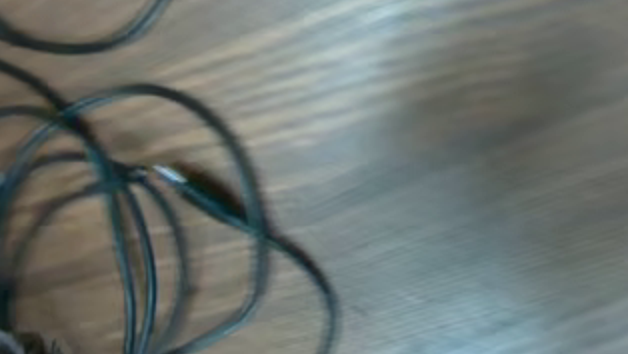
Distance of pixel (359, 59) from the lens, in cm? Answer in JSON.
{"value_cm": 28.6}
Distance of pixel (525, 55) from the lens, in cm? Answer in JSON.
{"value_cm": 27.0}
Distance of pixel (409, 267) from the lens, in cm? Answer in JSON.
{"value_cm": 30.6}
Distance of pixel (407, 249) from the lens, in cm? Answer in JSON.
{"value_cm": 30.4}
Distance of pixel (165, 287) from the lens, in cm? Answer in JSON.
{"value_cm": 33.6}
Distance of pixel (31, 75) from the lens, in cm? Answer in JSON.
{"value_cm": 32.2}
